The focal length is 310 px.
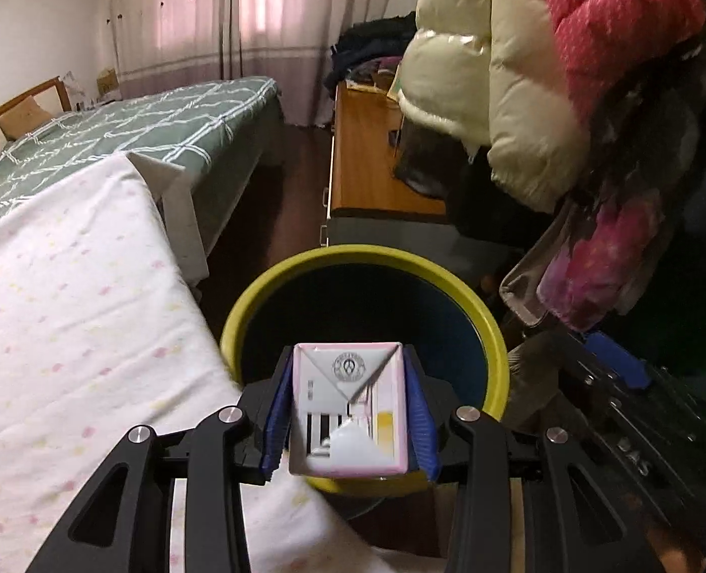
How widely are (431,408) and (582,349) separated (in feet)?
0.405

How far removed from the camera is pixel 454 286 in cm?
28.9

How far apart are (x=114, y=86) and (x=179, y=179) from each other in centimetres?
325.2

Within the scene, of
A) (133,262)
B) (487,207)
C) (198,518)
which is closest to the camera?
(198,518)

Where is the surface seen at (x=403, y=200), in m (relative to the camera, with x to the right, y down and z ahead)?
(0.108, -0.182, 0.636)

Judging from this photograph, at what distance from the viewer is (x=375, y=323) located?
1.149 feet

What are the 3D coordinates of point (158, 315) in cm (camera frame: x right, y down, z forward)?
(-13.1, 2.0, 17.8)

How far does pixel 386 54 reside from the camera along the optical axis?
65.23 inches

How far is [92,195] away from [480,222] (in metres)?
0.522

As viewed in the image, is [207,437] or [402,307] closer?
[207,437]

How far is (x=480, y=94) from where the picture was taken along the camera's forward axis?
0.252 meters

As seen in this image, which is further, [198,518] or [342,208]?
[342,208]

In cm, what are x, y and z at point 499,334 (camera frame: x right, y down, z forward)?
(13.0, 4.3, 25.0)

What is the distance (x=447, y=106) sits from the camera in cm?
28.7

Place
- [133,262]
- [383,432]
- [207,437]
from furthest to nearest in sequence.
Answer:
[133,262]
[383,432]
[207,437]

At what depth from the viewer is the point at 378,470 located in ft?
0.272

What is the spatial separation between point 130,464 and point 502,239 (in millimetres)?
469

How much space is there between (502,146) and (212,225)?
98.8cm

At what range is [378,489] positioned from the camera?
157 mm

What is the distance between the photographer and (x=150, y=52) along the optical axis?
1.822 meters

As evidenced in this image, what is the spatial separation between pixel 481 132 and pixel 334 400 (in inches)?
12.16

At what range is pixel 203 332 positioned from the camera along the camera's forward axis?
178 mm

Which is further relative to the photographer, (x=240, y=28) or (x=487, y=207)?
(x=240, y=28)
